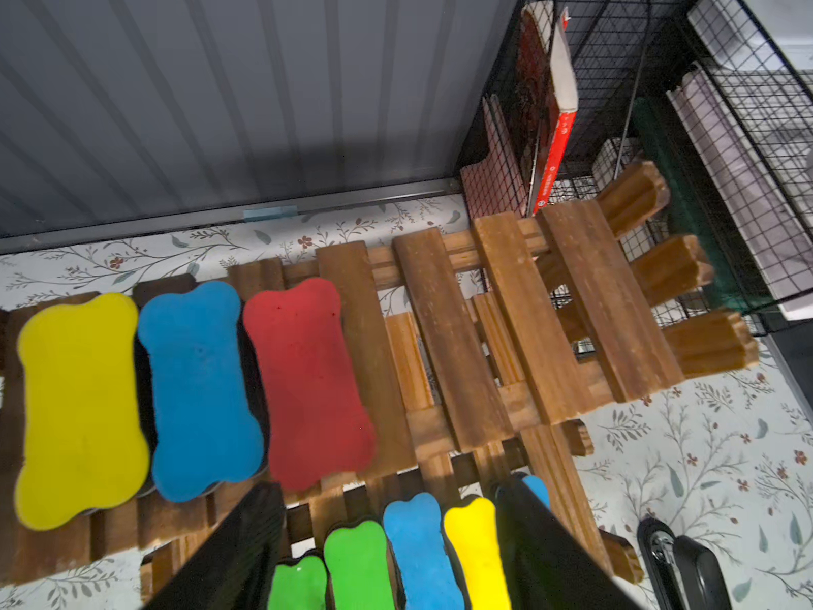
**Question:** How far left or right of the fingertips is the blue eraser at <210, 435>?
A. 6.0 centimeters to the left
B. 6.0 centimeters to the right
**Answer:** A

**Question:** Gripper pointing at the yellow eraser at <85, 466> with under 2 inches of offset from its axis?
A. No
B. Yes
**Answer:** A

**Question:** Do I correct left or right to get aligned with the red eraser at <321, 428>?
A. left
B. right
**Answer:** A

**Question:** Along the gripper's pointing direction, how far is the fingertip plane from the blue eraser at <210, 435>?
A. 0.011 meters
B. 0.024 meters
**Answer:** B

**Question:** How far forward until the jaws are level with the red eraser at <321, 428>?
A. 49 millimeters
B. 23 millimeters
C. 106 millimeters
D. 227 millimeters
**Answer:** B

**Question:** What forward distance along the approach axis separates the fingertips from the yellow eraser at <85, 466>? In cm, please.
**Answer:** 1.5 centimeters.

